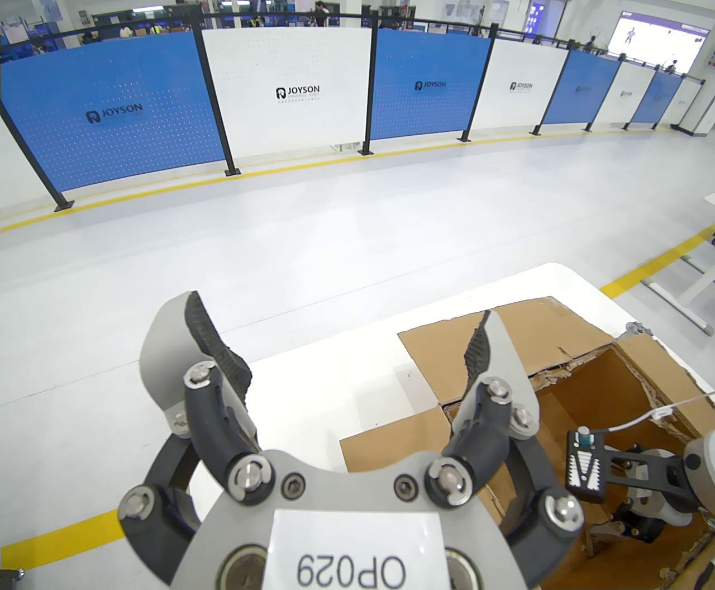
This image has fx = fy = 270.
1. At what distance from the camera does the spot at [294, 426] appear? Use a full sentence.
The z-distance from the camera to the spot at [294, 426] is 43.8 centimetres.
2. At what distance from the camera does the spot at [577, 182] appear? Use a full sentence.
The z-distance from the camera to the spot at [577, 182] is 266.4 centimetres.
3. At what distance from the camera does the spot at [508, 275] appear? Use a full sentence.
The z-distance from the camera to the spot at [508, 275] is 166.1 centimetres.
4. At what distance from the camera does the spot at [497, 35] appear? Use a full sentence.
The z-distance from the camera to the spot at [497, 35] is 252.0 centimetres.
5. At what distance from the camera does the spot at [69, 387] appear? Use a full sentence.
The z-distance from the camera to the spot at [69, 387] is 109.2 centimetres.
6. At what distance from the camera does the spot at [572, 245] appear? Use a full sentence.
The z-distance from the camera to the spot at [572, 245] is 191.6 centimetres.
